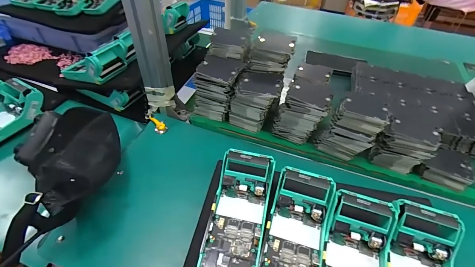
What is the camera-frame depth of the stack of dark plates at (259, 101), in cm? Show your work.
Opposite edges: (266, 72), (246, 129)
Real size parallel to the image plane ≈ 11.2 cm
Size in pixels = √((266 - 246)² + (129 - 72)²) = 60 px
Focal length ≈ 250 px
Depth = focal length × real size / size in pixels = 250 × 11.2 / 60 = 46.7 cm
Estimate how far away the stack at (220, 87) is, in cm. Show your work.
Opposite edges: (227, 57), (205, 117)
Real size parallel to the image plane ≈ 12.1 cm
Size in pixels = √((227 - 205)² + (117 - 57)²) = 64 px
Depth = focal length × real size / size in pixels = 250 × 12.1 / 64 = 47.3 cm
